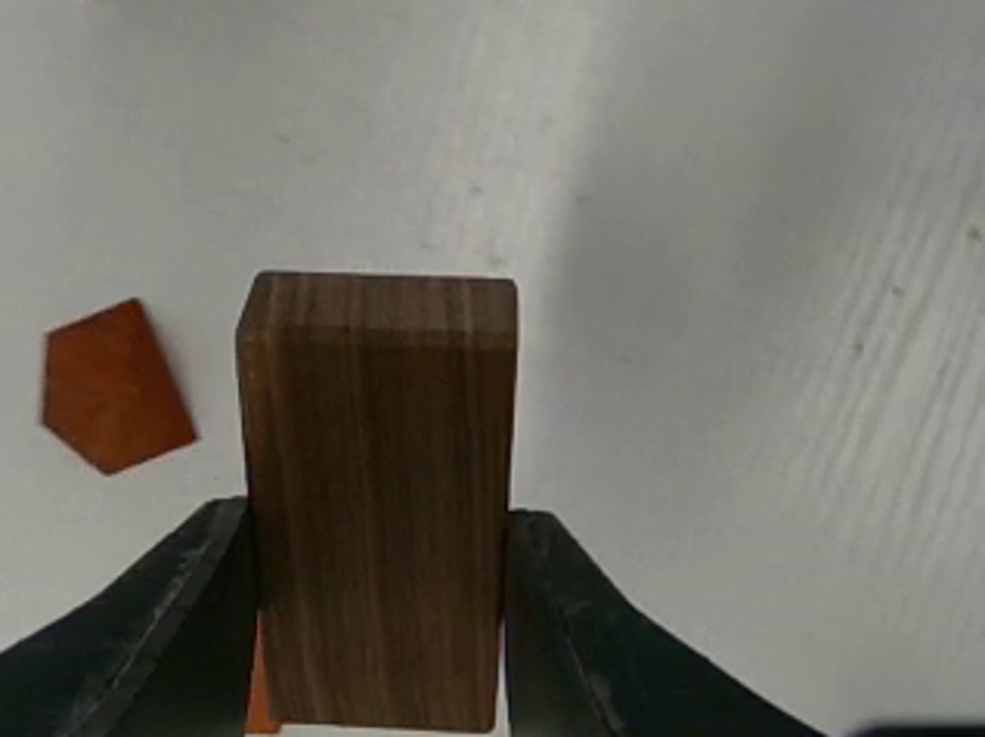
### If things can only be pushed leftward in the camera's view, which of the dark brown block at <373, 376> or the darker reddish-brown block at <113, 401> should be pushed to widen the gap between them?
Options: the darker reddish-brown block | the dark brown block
the darker reddish-brown block

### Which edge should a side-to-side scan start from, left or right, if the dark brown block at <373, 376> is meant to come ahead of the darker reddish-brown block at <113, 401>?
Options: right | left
right

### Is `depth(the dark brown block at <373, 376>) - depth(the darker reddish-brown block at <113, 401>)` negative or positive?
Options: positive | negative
negative

